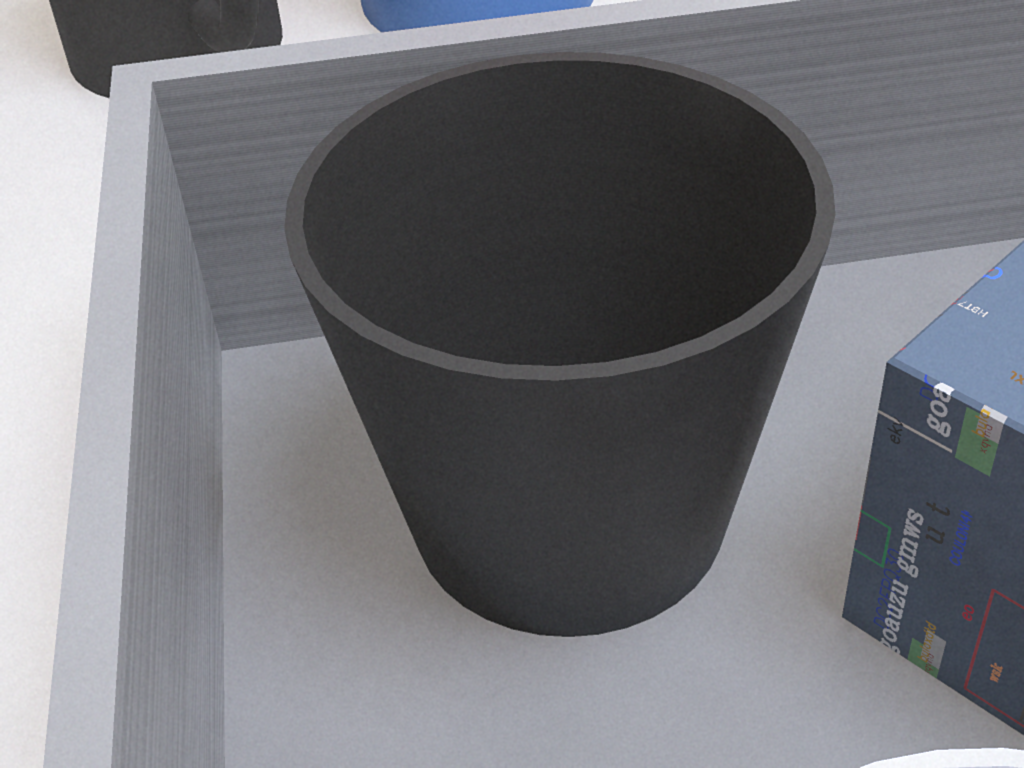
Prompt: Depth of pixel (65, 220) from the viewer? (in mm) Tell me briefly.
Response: Around 377 mm.

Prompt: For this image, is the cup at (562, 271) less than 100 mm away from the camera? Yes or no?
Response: no

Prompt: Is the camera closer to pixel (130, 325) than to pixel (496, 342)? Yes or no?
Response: yes

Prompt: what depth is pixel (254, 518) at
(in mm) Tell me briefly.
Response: Roughly 292 mm.

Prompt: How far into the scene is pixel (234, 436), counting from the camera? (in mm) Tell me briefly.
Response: It's roughly 310 mm from the lens.

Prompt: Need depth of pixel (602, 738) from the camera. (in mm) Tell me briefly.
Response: It's 250 mm away.

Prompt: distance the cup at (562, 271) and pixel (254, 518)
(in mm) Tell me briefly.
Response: About 81 mm apart.

